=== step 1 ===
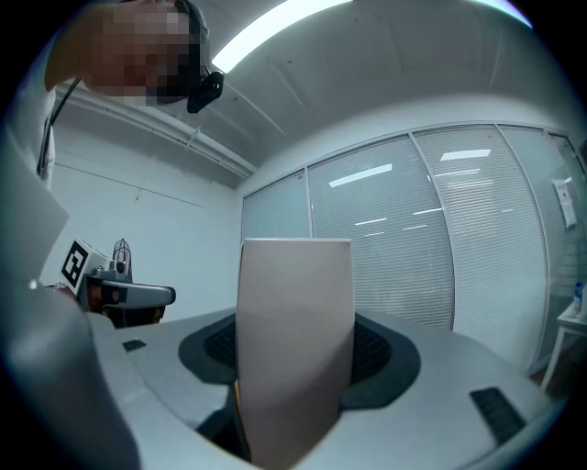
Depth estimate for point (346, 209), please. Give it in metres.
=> 1.13 m
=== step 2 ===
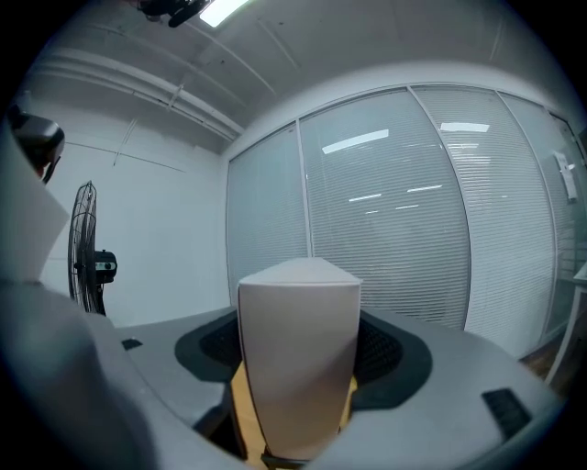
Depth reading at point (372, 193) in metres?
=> 0.83 m
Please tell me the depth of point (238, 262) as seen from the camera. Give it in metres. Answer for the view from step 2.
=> 1.47 m
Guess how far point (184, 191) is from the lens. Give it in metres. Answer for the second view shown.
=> 1.38 m
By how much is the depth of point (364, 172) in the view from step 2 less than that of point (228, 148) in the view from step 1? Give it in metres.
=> 0.68 m
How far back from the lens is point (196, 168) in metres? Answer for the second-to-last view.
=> 1.69 m
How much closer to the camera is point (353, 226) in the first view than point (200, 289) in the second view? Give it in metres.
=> 0.29 m
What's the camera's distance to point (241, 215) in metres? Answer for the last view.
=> 1.47 m
